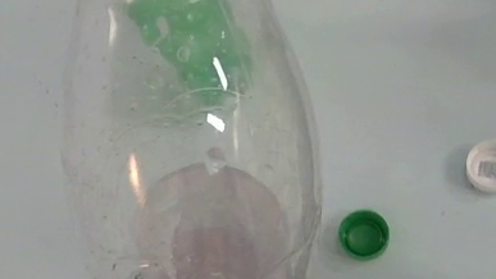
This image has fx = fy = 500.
Q1. is the green cap seen at (363, 232) too wide for a gripper opening of 1 centimeter?
Options: Yes | No
A1. Yes

Q2. Tell me which way the green cap seen at (363, 232) should move sideways to be centred in the frame.
Options: left | right
A2. left

